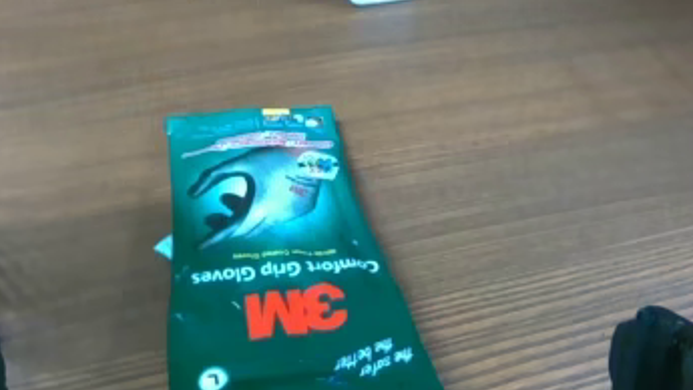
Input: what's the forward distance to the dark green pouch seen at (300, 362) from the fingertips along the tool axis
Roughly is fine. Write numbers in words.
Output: One hundred seventy-six millimetres.
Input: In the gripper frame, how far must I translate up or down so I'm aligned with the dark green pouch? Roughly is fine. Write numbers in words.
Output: Down by one hundred ninety-four millimetres.
